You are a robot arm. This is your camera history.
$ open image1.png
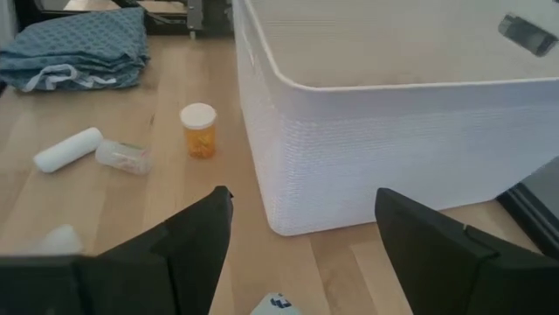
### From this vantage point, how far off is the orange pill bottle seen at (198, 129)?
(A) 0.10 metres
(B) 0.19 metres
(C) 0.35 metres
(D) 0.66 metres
C

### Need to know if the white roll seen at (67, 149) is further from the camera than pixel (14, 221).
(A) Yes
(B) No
A

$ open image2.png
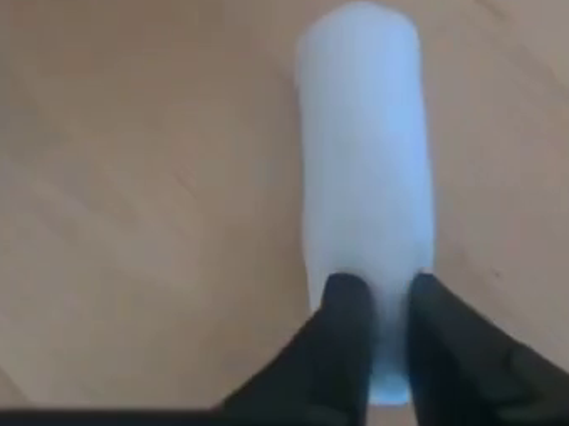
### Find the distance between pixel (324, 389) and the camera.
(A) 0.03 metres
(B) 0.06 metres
B

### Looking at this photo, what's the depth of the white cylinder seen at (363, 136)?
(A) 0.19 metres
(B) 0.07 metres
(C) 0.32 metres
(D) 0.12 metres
D

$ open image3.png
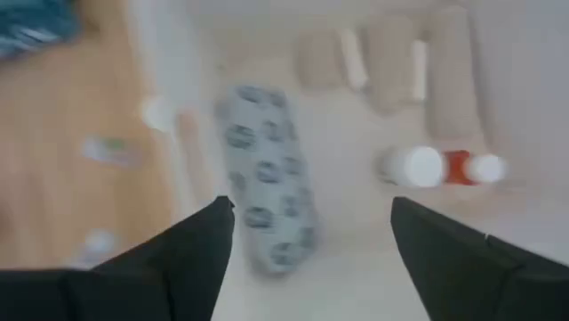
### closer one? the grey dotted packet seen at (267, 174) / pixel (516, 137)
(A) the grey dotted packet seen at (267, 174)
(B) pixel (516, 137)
A

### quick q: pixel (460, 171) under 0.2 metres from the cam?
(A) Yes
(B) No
B

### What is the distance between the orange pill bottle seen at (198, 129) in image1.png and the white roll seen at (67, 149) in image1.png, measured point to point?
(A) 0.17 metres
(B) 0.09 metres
A

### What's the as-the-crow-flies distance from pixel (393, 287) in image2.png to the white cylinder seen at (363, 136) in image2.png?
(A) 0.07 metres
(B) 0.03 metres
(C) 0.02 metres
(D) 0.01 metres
B

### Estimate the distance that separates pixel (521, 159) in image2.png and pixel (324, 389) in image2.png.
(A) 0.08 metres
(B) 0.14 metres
A

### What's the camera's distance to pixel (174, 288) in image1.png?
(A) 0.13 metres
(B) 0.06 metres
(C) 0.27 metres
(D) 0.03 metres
B

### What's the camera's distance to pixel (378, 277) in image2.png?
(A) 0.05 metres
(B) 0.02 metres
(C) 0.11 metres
C

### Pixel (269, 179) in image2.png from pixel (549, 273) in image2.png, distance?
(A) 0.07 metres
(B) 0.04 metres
A

